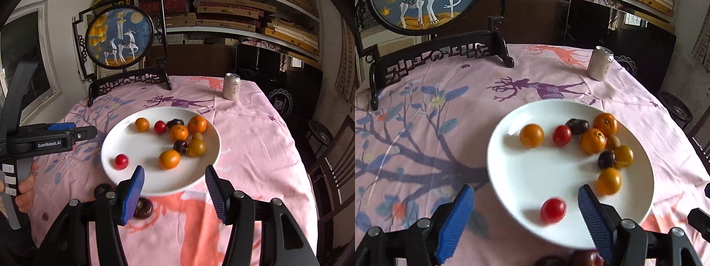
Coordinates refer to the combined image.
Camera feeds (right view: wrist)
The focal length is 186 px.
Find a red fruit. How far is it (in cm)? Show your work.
Position in the image: (553, 210)
Opposite edges: (539, 211), (566, 211)
Apparent size = 566 - 539 = 27 px
Physical size: about 3.0 cm
Depth = focal length * physical size / apparent size = 186 * 3.0 / 27 = 20.7 cm
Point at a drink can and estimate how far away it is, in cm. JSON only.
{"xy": [600, 63], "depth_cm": 45.2}
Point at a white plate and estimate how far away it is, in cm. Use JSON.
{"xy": [525, 180], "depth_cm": 25.0}
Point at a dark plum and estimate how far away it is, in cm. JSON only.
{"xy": [606, 159], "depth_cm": 26.0}
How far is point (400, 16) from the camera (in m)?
0.28
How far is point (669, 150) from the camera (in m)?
0.32
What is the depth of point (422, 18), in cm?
32.2
